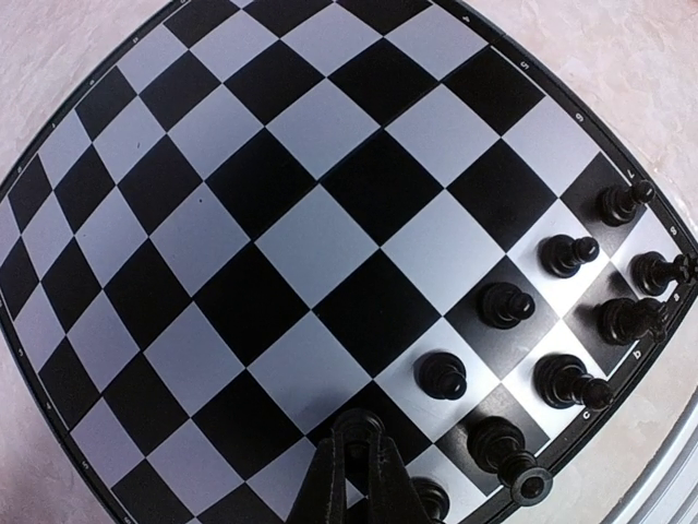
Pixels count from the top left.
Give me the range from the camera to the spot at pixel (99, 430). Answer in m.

It's 0.132m away.

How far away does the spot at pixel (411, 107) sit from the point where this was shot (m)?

Maybe 0.137m.

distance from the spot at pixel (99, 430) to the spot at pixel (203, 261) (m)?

Around 0.091m.

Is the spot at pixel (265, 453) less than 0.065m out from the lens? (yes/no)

no

